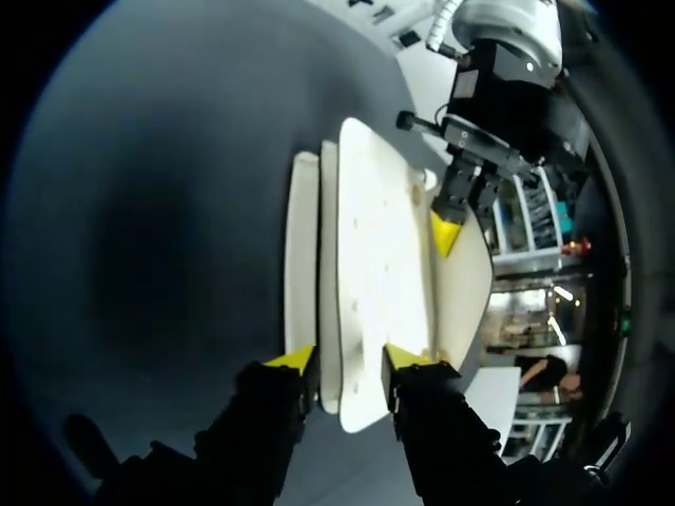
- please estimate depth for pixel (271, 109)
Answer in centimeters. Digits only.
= 15.5
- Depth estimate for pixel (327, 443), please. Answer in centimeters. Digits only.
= 15.3
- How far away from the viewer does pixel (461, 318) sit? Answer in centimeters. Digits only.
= 15.8
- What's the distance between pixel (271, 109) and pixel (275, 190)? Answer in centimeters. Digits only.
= 8.2
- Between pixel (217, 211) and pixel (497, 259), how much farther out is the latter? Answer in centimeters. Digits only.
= 191.1
